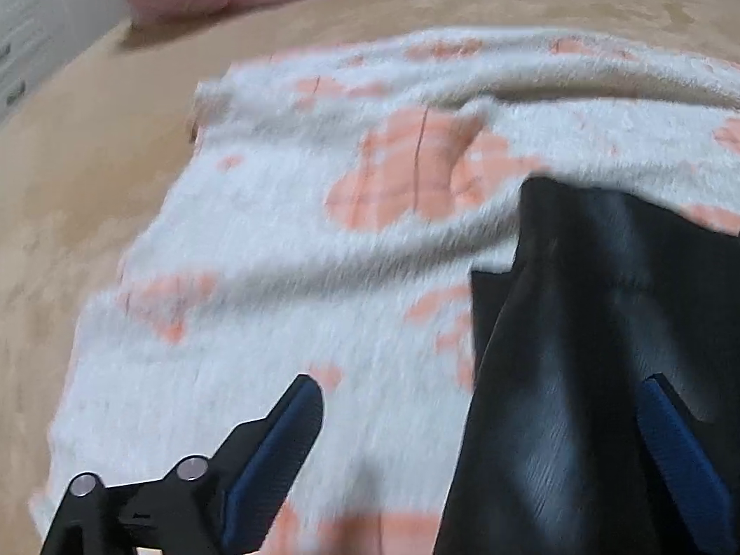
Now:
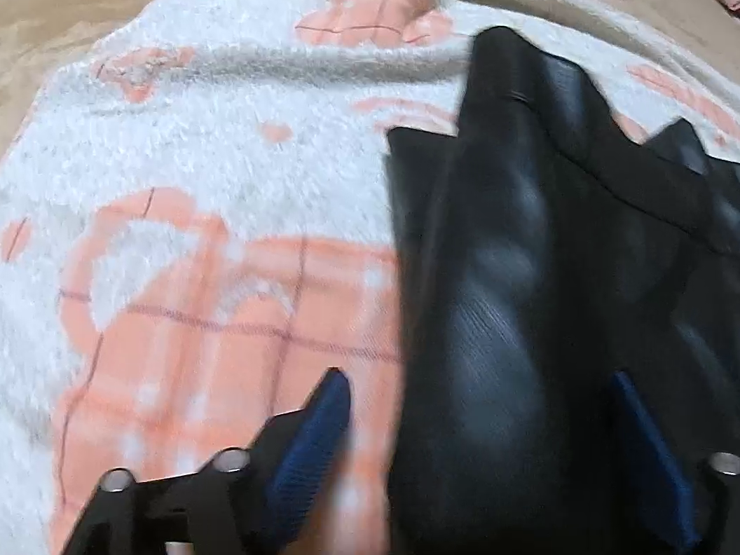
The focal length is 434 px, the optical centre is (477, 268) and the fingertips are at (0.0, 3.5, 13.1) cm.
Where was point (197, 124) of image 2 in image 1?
[238, 374]
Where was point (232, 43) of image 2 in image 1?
[253, 261]
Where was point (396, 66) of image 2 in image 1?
[448, 245]
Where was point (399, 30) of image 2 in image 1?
[445, 182]
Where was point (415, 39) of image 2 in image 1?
[467, 186]
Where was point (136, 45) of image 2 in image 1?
[158, 268]
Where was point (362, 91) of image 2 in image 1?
[415, 285]
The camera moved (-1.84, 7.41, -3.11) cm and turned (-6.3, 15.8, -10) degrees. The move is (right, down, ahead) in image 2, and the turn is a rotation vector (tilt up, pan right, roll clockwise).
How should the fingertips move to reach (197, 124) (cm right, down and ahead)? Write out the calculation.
Same point in image 1: (238, 374)
Lens distortion: too large to triangulate
Depth ≈ 16.0 cm
Right of the camera ≈ -12.8 cm
Down from the camera ≈ -6.6 cm
From the fingertips = (right, down, depth) - fingertips = (-12.8, -6.6, 16.0) - (0.0, 3.5, 13.1) = (-12.8, -10.1, 2.9) cm
Would closing now pinch that exact spot? no
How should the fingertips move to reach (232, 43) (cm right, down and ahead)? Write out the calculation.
Same point in image 1: (253, 261)
Lens distortion: too large to triangulate
Depth ≈ 18.6 cm
Right of the camera ≈ -13.5 cm
Down from the camera ≈ -12.4 cm
From the fingertips = (right, down, depth) - fingertips = (-13.5, -12.4, 18.6) - (0.0, 3.5, 13.1) = (-13.5, -15.9, 5.5) cm
Would closing now pinch that exact spot? no
